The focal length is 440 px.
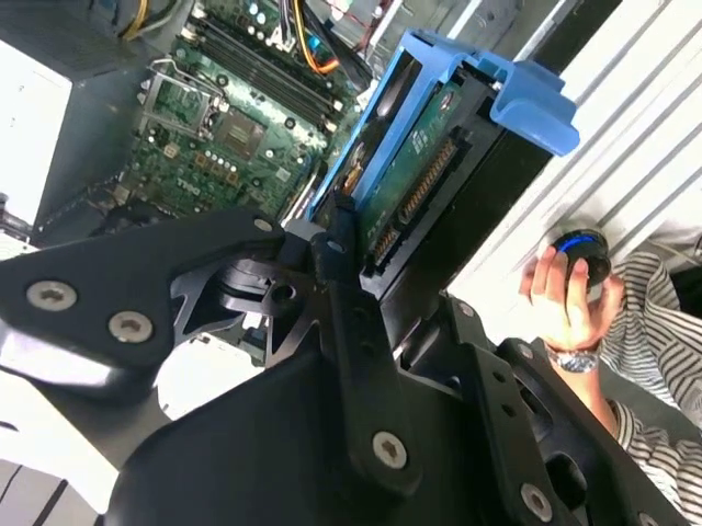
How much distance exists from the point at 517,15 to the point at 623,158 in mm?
193

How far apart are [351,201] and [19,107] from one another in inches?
11.10

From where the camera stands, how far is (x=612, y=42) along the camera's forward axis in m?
0.399

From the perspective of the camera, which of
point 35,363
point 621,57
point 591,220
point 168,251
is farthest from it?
point 591,220

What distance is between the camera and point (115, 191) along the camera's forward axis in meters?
0.449

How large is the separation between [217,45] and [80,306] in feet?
1.284

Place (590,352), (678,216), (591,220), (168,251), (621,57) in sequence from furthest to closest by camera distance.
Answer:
(678,216) → (590,352) → (591,220) → (621,57) → (168,251)

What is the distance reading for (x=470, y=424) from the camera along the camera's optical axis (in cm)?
8.3

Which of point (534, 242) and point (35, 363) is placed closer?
point (35, 363)

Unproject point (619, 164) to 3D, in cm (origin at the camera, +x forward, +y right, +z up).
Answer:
(45.6, 28.6, 10.2)

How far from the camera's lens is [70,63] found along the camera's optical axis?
0.304 metres

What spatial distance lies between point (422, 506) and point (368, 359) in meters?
0.025

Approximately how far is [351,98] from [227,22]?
0.129 meters

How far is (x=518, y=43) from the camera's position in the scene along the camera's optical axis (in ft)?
1.083

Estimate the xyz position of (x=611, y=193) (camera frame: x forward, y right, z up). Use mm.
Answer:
(473, 288, 74)

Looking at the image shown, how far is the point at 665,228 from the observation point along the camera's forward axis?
727 mm

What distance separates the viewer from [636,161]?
0.453m

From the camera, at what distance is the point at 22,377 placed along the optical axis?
6.1 cm

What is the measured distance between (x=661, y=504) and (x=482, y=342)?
0.047m

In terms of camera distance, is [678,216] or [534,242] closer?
[534,242]

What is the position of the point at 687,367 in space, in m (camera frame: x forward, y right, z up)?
(0.677, 0.532, -0.168)

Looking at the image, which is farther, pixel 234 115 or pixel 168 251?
pixel 234 115

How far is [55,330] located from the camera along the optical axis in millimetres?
60
